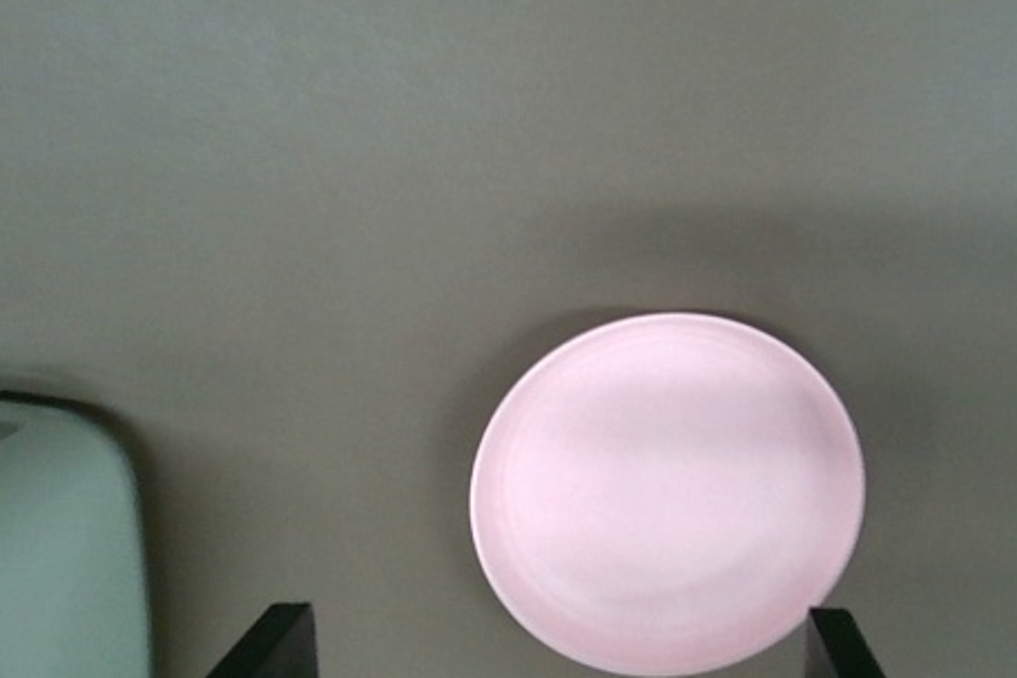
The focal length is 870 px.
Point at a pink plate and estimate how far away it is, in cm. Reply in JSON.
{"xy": [667, 471], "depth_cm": 45.5}
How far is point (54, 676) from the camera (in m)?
0.363
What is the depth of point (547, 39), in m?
0.406
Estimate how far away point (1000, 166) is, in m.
0.433
